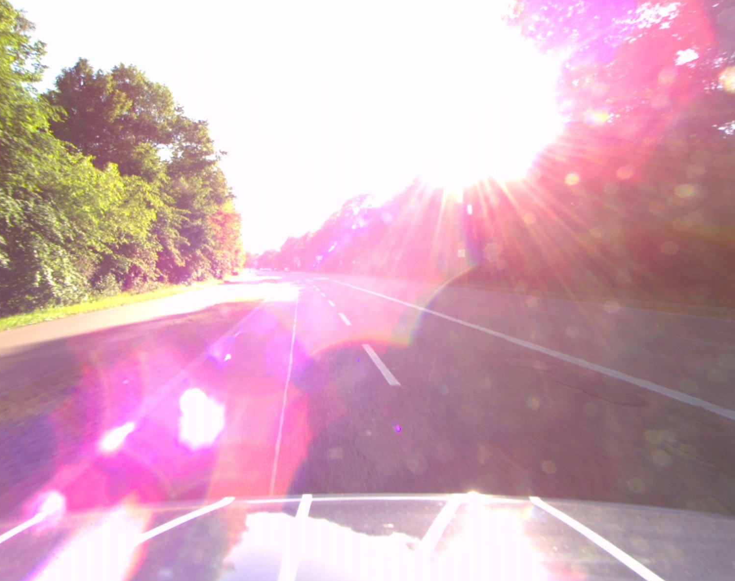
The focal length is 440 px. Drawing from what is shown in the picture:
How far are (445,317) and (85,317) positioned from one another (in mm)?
11831

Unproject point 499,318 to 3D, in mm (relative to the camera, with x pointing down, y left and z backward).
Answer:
(777, -3633, -13544)

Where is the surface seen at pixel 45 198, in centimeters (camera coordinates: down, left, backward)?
(-295, 1048, -1296)

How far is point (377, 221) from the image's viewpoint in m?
78.8

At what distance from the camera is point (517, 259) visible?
122ft

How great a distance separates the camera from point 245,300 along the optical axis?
2167 centimetres

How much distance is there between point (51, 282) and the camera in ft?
43.4

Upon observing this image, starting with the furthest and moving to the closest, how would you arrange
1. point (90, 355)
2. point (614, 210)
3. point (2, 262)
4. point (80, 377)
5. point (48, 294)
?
point (614, 210)
point (48, 294)
point (2, 262)
point (90, 355)
point (80, 377)

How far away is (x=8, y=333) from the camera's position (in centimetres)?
1022

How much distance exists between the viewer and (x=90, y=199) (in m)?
15.0

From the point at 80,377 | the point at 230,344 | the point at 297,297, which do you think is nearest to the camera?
the point at 80,377

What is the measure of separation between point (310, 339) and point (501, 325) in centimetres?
513

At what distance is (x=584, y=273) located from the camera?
2549 cm

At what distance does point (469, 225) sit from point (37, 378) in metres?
36.6

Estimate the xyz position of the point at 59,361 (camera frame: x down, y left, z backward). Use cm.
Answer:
(130, 568, -749)

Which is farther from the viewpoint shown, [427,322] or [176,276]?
[176,276]

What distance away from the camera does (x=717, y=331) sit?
36.1 ft

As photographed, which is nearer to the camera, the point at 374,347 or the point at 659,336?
the point at 374,347

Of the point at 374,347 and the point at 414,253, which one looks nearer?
the point at 374,347

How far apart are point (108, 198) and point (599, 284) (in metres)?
24.5

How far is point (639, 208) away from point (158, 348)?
21500mm

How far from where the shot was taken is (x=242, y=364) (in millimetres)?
7664

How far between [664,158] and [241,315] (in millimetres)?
19878
